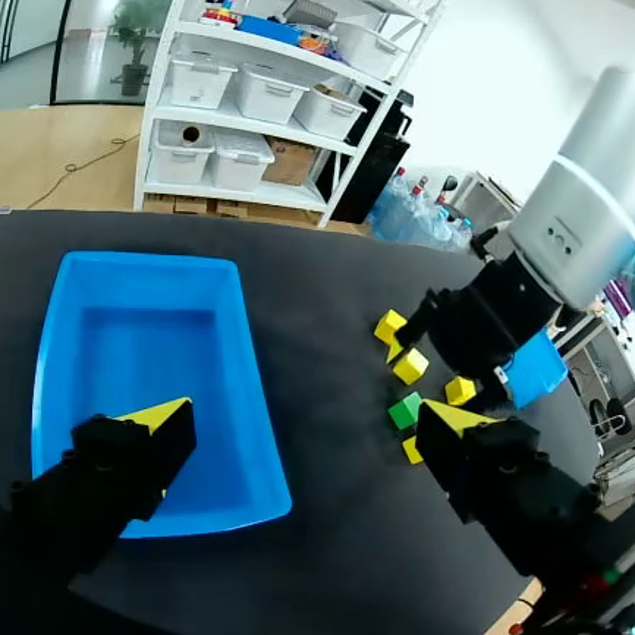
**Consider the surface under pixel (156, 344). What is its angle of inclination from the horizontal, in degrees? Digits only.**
1

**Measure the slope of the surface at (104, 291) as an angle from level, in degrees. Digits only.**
87

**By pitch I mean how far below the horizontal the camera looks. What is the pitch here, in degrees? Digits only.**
44

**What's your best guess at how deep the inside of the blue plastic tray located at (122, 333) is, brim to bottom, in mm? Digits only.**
62

